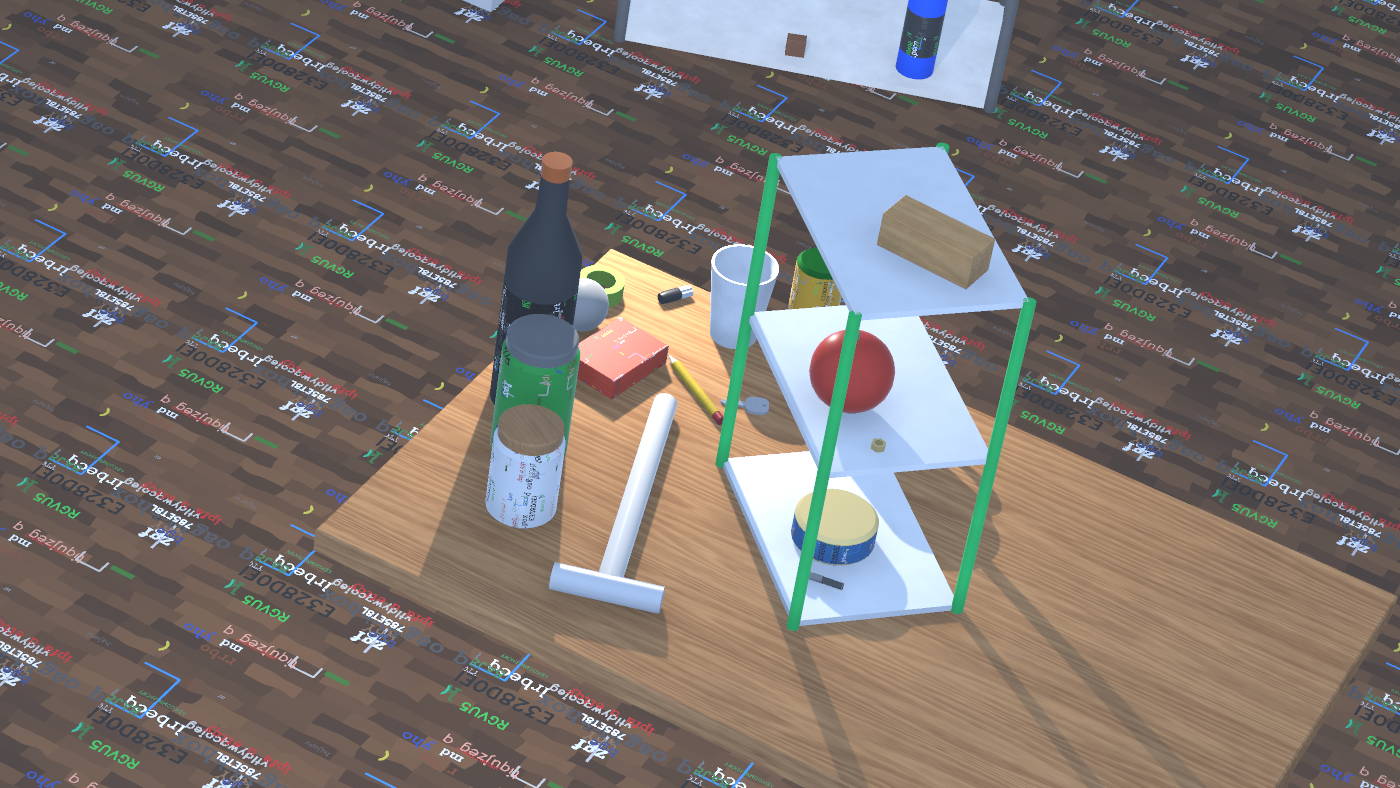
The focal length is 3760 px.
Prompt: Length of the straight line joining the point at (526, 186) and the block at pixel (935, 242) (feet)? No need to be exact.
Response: 7 feet

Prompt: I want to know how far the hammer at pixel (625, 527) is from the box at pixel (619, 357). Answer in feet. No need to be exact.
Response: 1 foot

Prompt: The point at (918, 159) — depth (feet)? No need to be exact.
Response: 12 feet

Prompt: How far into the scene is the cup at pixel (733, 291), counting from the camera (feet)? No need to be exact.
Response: 13 feet

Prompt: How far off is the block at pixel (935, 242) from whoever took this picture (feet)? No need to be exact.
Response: 11 feet

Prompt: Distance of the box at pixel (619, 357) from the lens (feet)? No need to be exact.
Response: 13 feet

